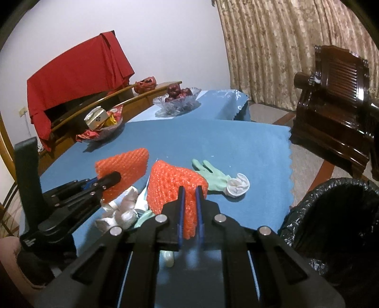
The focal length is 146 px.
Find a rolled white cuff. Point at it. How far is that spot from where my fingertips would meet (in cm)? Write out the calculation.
Where the fingertips would meet: at (191, 195), depth: about 12.9 cm
Rolled white cuff: at (238, 188), depth: about 23.7 cm
Ahead = object depth - fingertip depth = 23.7 - 12.9 = 10.8 cm
Right of the fingertips: about 8.2 cm
Down from the fingertips: about 2.1 cm
Total distance = sqrt(ahead^2 + right^2 + down^2) = sqrt(10.8^2 + 8.2^2 + 2.1^2) = 13.7 cm
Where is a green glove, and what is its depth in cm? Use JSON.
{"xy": [213, 177], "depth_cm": 27.1}
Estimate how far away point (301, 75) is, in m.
0.74
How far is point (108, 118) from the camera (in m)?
0.64
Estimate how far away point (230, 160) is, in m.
0.34
